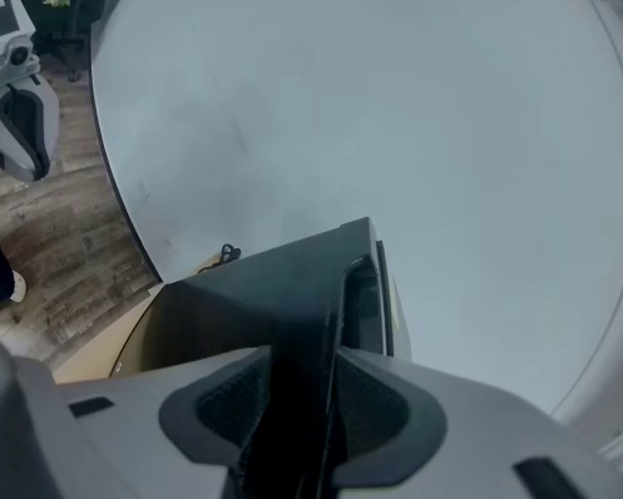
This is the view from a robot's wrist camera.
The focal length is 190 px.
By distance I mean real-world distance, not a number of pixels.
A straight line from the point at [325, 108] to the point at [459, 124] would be 29.4 cm long.
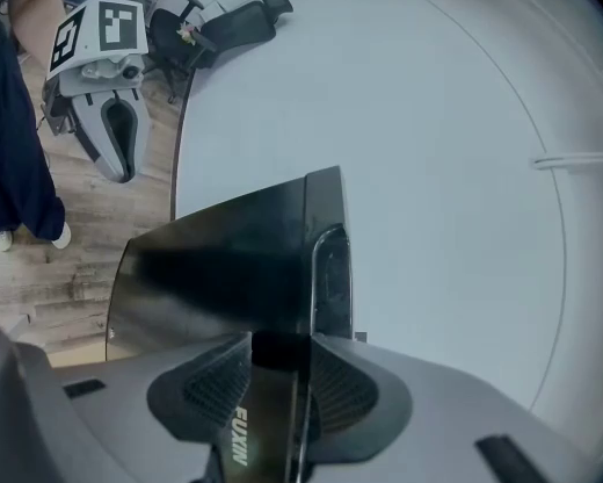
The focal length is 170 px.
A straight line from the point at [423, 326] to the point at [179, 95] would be 231.9 cm long.
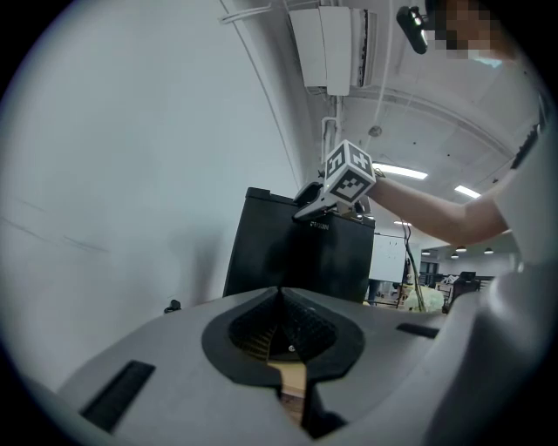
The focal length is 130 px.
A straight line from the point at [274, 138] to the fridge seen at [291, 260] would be 114.4 cm long.
